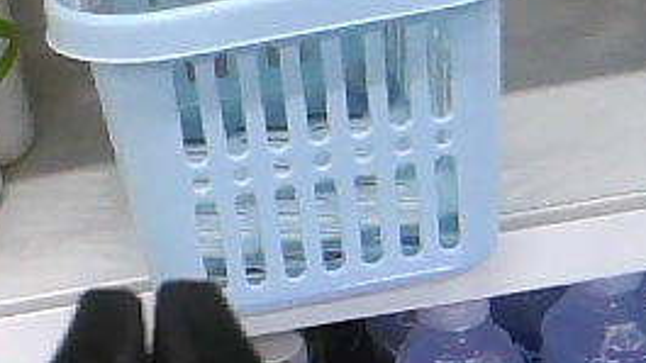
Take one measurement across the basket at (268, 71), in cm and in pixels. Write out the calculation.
Physical span ≈ 15.8 cm
Edge pixels: (100, 99), (499, 33)
Apparent span = √((499 − 100)² + (99 − 33)²) = 404 px
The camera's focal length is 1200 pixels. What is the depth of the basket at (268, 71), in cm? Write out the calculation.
Distance = focal length × physical span / apparent span = 1200 × 15.8 / 404 = 46.9 cm
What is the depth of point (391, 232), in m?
0.502
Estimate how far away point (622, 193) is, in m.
0.567
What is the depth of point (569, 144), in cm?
61.9
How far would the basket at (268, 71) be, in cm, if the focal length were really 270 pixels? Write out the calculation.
Distance = focal length × physical span / apparent span = 270 × 15.8 / 404 = 10.6 cm
